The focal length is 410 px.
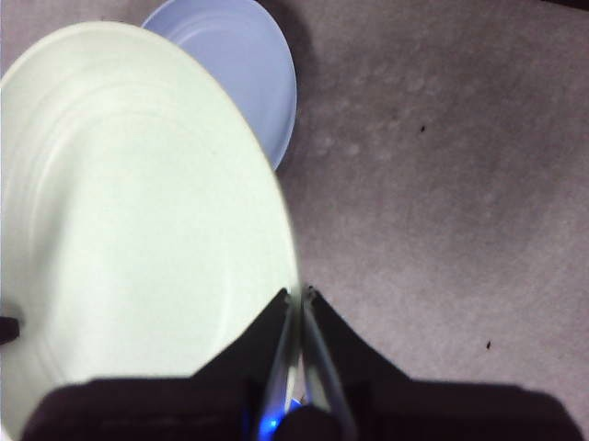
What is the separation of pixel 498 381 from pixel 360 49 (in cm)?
27.5

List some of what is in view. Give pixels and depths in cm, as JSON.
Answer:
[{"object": "held plate", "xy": [130, 211], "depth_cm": 16.8}]

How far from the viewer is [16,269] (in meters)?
0.188

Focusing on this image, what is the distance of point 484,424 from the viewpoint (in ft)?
0.178

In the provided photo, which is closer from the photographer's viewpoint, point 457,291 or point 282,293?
point 282,293

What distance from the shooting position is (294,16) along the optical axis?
0.357 metres

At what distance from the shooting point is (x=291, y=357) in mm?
119

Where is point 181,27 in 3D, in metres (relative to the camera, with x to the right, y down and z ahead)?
(-0.112, -0.180, 0.390)

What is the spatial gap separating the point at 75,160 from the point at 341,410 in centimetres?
15.3

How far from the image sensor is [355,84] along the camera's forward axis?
337 mm

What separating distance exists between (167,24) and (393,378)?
0.402m

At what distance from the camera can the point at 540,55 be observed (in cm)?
28.2

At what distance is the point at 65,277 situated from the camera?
0.185 meters

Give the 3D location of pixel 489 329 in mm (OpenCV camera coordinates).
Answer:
(137, 81, 305)

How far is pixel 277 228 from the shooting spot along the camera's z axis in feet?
0.455

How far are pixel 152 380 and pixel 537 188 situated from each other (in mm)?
297

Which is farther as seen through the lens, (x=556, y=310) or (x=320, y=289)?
(x=320, y=289)

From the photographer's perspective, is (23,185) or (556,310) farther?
(556,310)
